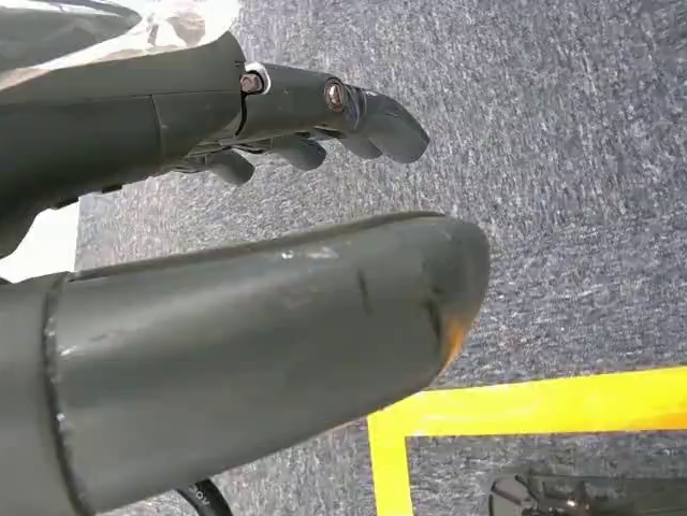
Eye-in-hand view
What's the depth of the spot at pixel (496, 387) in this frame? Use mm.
Approx. 596 mm
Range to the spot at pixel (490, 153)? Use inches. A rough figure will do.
Approx. 27 in
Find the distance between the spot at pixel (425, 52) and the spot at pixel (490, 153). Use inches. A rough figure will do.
Approx. 9 in
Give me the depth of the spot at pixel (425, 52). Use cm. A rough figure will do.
Approx. 79 cm
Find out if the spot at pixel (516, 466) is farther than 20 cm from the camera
Yes
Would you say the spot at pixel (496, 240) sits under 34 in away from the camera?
Yes
